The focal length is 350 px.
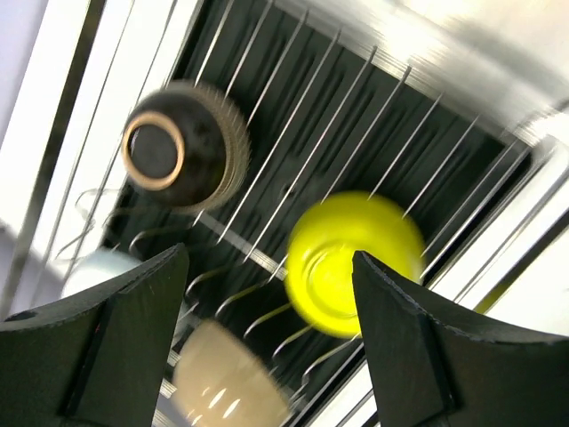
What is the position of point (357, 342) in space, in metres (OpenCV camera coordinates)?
(0.072, 0.122, 0.334)

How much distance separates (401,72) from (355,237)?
14.5 centimetres

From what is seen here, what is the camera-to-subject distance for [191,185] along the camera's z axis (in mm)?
266

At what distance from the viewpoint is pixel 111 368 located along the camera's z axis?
0.085m

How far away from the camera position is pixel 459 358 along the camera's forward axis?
0.061 meters

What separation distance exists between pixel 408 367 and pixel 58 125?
0.910ft

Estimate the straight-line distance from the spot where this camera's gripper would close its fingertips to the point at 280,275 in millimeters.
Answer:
208

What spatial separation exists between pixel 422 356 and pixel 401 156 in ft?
0.799

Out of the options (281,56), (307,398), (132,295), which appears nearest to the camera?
(132,295)

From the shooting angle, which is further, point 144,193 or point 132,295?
point 144,193

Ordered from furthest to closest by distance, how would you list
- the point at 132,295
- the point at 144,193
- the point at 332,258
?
the point at 144,193 > the point at 332,258 > the point at 132,295

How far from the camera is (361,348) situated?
0.328 meters

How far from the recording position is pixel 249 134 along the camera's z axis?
0.333m

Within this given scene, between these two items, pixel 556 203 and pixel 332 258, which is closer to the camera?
pixel 556 203

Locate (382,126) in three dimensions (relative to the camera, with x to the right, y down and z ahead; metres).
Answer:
(0.084, -0.075, 0.294)

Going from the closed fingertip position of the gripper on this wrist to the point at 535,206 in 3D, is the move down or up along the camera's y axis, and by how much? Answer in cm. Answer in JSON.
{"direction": "up", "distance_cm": 2.3}

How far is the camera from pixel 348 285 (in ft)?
0.804

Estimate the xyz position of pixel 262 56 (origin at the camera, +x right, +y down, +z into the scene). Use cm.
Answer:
(-1.8, -14.3, 31.1)

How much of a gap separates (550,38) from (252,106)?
0.811 ft

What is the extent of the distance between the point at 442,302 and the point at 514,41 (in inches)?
11.31

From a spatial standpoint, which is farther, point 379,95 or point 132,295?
point 379,95

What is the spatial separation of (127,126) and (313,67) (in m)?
0.161

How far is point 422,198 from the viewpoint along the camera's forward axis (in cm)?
29.8

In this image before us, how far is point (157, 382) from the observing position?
0.385 ft

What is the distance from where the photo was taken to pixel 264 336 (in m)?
0.363

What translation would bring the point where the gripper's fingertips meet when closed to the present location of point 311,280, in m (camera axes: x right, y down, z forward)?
(0.026, 0.029, 0.104)

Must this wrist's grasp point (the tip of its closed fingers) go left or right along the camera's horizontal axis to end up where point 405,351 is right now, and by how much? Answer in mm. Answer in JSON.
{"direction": "right", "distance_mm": 37}
